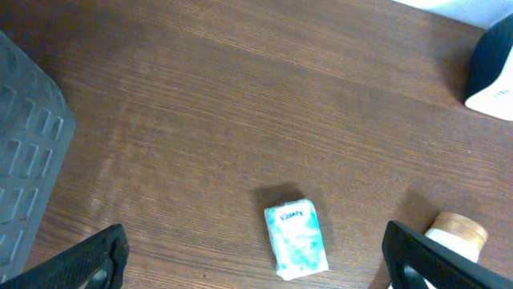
Prompt: The grey crate at column 36, row 116 - right of the hand or not?
(A) No
(B) Yes
Response: A

Prompt: How far should the end effector advance along its axis to be level with the teal tissue pack at column 291, row 217?
(A) 0.146 m
(B) 0.289 m
Response: A

Prompt: Should the TCP slide left or right to align with the teal tissue pack at column 291, row 217?
(A) right
(B) left
Response: A

